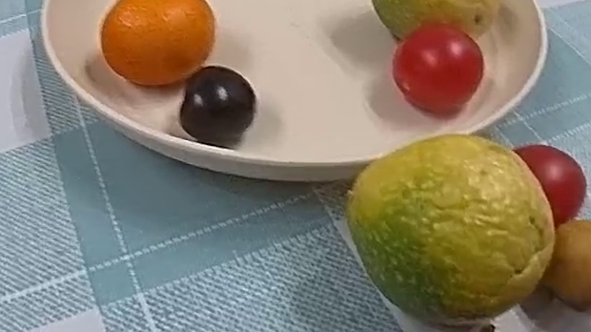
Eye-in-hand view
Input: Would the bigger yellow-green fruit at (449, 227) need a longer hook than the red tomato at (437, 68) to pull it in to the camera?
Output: no
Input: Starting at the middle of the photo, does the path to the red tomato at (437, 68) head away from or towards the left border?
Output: away from
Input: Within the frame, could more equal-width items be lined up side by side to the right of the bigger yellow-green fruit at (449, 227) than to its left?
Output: no
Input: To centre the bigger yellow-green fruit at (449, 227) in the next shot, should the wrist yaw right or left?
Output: right
